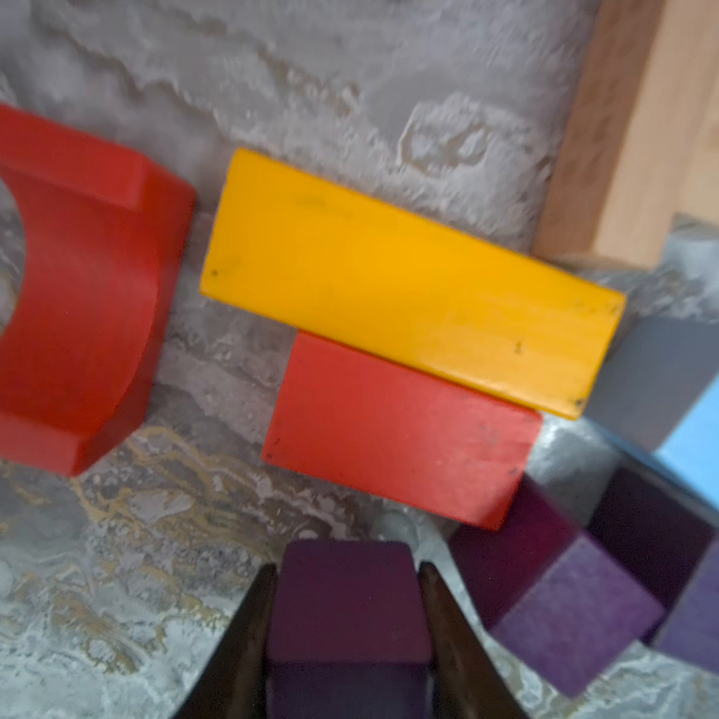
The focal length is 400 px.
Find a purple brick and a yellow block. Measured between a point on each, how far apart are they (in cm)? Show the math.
Purple brick: at (563, 607), depth ≈ 8.5 cm
Yellow block: at (319, 258), depth ≈ 8.5 cm
Offset across the image ≈ 8.6 cm
Depth offset = 8.5 - 8.5 = 0.0 cm
Distance = sqrt(offset across the image^2 + depth offset^2) = sqrt(8.6^2 + 0.0^2) = 8.6 cm
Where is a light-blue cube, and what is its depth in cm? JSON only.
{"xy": [703, 400], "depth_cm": 7.9}
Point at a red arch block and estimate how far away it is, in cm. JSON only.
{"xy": [51, 398], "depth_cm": 8.1}
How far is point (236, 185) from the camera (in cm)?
8.2
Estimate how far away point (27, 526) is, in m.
0.108
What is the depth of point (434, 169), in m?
0.098
